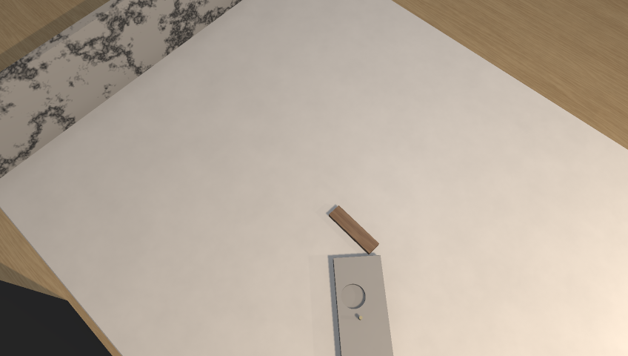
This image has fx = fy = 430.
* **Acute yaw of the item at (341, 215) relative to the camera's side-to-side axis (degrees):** 46 deg
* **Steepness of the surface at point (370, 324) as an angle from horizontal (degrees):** 0 deg
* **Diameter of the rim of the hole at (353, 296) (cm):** 4 centimetres
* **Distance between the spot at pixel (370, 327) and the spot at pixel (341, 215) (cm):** 21 centimetres
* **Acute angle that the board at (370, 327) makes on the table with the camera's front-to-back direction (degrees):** 4 deg
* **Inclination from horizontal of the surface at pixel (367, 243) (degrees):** 0 deg
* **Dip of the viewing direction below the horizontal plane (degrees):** 65 deg
